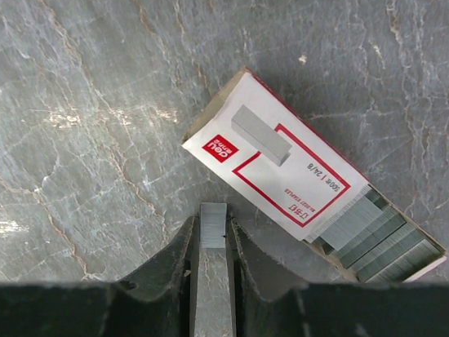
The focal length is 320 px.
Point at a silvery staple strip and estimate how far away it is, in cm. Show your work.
Position in the image: (246, 124)
Edges: (235, 114), (287, 158)
Span in pixels = sqrt((287 - 235)**2 + (158 - 114)**2) = 68 px
Real span ~ 2.6 cm
Depth = focal length * real span / span in pixels = 320 * 2.6 / 68 = 12.2 cm
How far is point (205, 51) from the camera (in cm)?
12.1
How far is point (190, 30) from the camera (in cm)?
11.8
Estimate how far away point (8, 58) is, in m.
0.124
